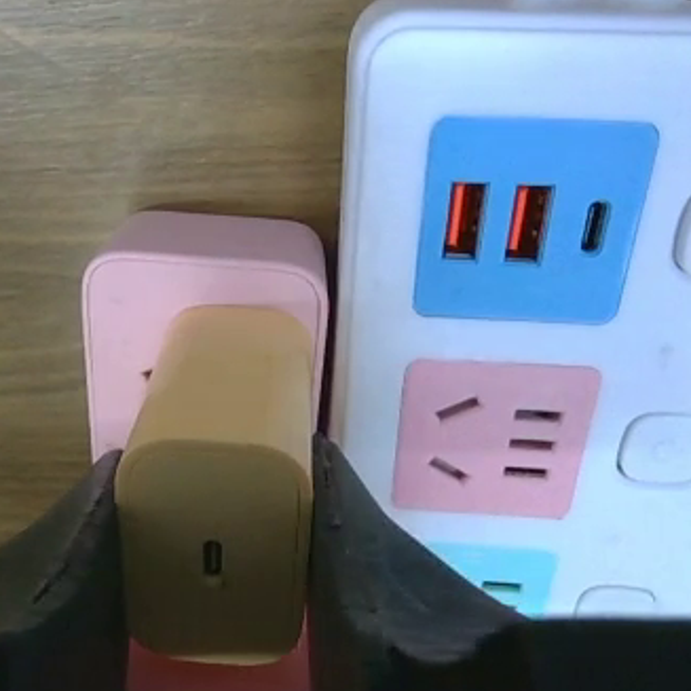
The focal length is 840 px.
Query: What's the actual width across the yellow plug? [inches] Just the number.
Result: 1.0
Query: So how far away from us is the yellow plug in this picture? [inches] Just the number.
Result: 4.3
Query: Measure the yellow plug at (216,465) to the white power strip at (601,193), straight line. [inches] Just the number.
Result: 2.7
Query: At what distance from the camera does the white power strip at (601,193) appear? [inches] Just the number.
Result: 4.8
